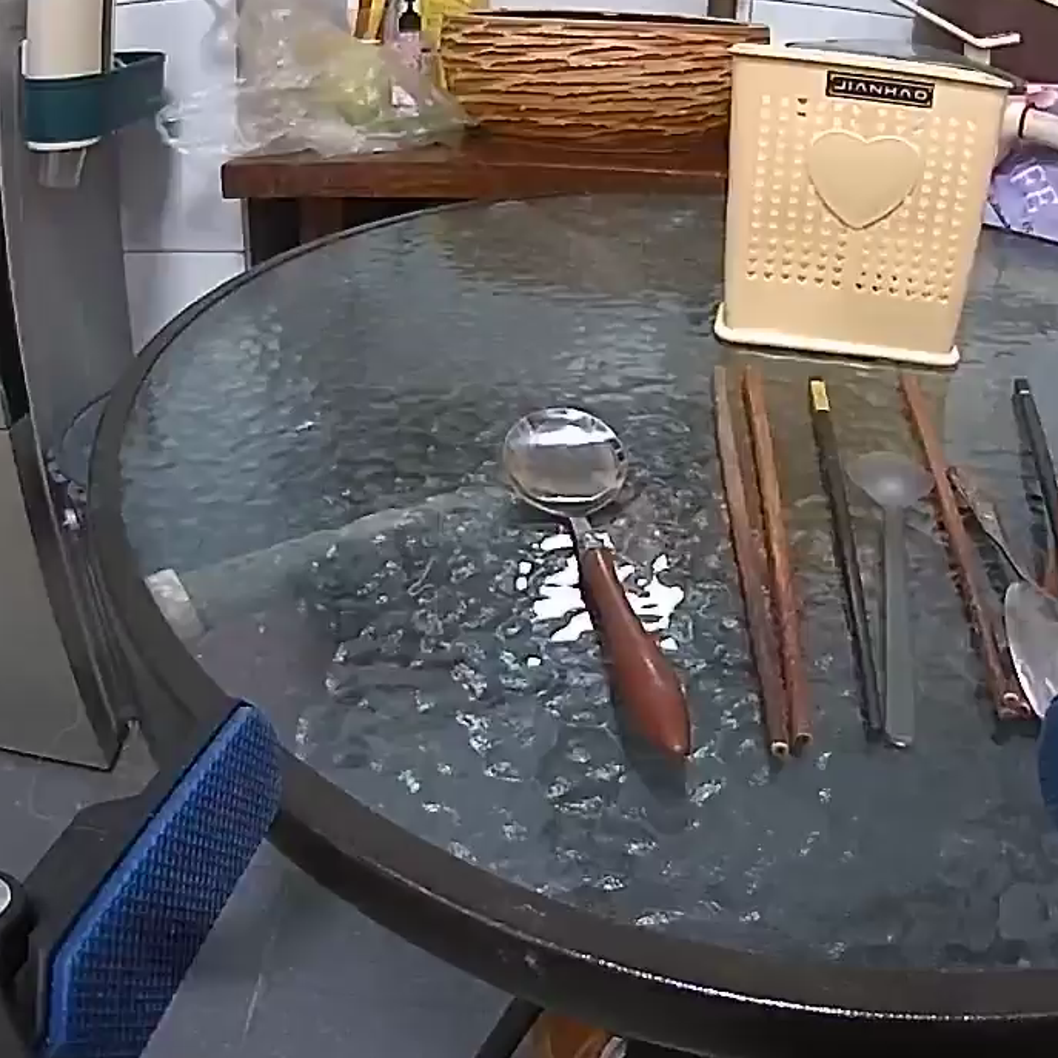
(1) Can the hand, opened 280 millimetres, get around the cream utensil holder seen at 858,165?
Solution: yep
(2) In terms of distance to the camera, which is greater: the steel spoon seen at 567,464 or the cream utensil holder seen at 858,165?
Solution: cream utensil holder
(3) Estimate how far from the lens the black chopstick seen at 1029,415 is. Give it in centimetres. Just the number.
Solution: 44.0
